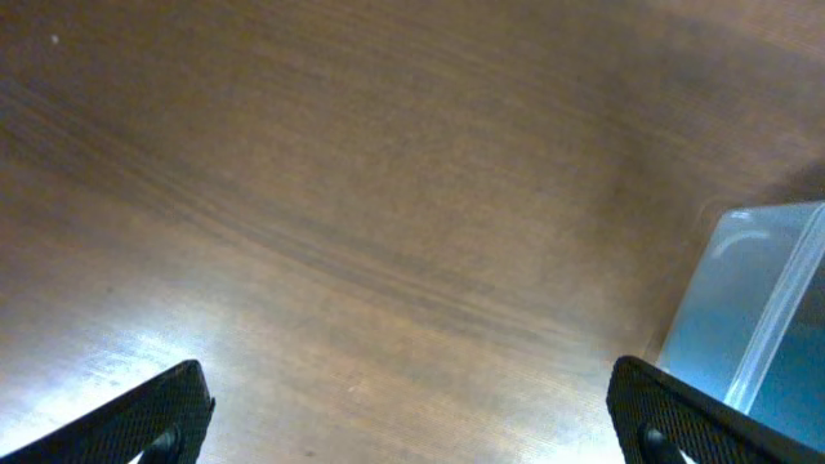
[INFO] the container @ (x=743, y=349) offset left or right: Right by 16.5 centimeters.
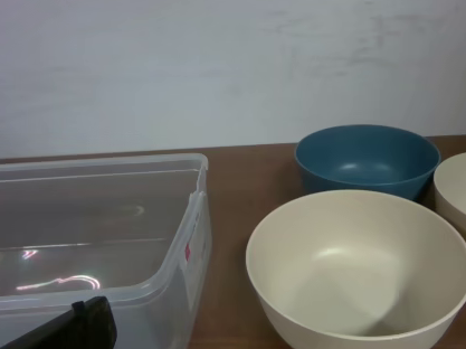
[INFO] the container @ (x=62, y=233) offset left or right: Left by 24.9 centimeters.
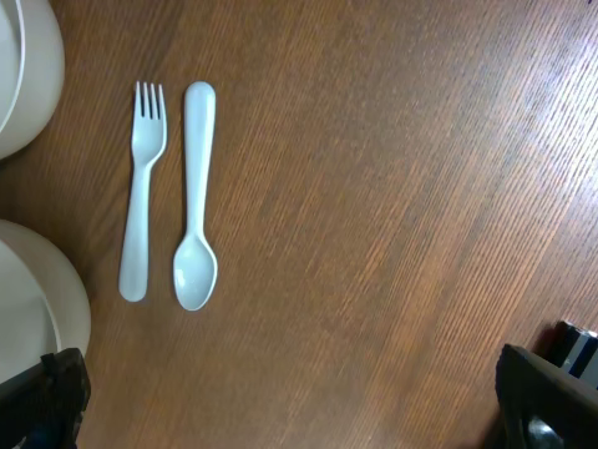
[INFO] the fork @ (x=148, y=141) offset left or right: Left by 9.6 centimeters.
